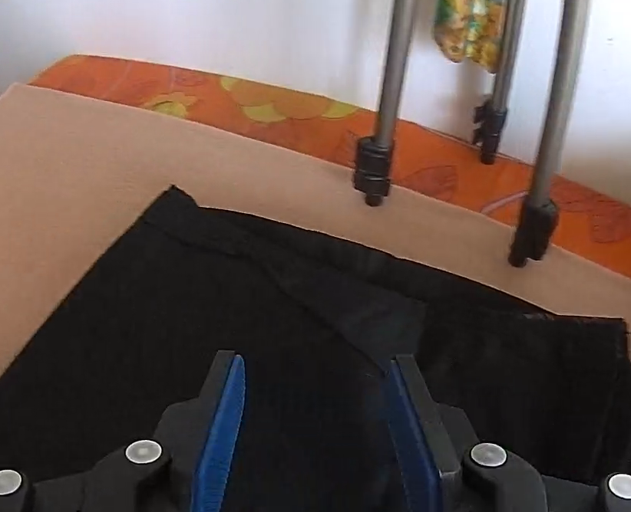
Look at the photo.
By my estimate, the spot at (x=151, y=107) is 44 cm from the camera.
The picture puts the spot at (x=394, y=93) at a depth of 25 cm.
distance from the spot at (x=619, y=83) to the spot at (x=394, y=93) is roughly 16 cm
